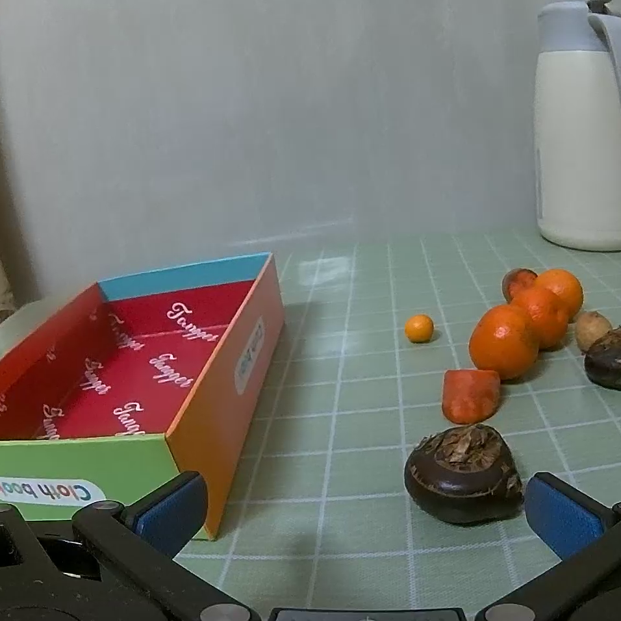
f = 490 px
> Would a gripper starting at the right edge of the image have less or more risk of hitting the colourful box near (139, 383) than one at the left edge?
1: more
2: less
2: less
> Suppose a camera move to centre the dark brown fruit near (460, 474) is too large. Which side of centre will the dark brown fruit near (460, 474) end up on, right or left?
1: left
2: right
1: left
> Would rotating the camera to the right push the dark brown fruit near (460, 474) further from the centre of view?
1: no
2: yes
1: no
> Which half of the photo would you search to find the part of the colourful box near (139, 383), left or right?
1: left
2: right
1: left
